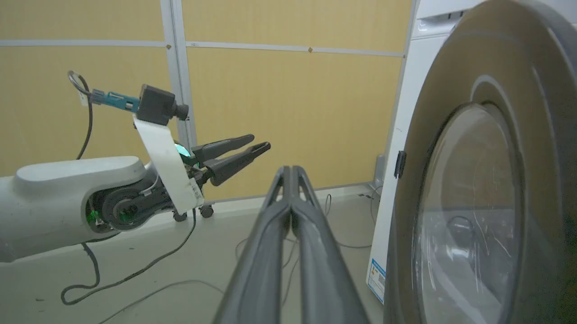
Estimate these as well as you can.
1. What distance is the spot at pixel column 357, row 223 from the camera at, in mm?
~1014mm
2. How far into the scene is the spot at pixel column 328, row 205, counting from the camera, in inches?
~45.7in
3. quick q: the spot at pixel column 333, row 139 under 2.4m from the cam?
yep
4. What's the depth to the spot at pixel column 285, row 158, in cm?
~115.1cm
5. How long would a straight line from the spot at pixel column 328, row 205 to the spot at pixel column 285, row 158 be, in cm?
~33.8cm
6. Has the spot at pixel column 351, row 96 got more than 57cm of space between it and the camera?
yep
